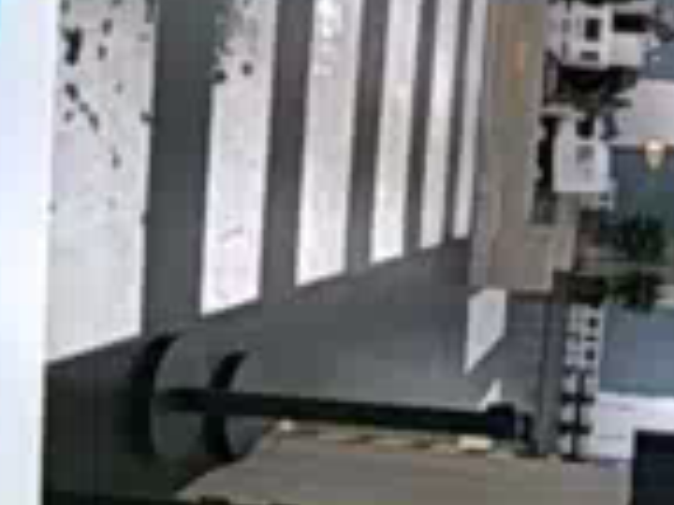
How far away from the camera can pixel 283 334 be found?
347.4 centimetres

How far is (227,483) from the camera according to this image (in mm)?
2876

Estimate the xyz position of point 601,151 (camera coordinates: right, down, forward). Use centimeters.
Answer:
(251.1, -97.0, 944.6)

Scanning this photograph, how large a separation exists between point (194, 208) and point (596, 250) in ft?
34.778

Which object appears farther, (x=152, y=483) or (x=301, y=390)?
(x=301, y=390)

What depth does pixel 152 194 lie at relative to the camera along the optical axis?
252.6cm

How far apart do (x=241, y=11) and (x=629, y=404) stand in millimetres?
10912

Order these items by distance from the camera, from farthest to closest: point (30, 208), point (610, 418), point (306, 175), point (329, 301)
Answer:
point (610, 418) → point (329, 301) → point (306, 175) → point (30, 208)

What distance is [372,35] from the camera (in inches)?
160.65

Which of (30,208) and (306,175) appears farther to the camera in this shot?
(306,175)

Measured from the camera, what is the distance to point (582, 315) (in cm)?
1241.5

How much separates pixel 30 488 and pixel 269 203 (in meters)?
2.500

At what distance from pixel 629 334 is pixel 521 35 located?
649.6 cm

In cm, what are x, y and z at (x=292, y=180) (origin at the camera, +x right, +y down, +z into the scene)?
(-12.7, -23.4, 340.5)

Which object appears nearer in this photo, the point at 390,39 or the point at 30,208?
the point at 30,208

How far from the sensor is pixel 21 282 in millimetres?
715

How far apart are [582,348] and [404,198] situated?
8083mm

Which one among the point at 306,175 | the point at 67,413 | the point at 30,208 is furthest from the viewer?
the point at 306,175

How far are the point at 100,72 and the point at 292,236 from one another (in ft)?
4.236

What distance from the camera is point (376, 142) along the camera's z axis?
4.297m

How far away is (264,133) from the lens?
123.40 inches

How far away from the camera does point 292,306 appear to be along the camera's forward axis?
3546 millimetres

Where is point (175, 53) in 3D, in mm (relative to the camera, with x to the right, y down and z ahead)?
(-363, -470, 2552)
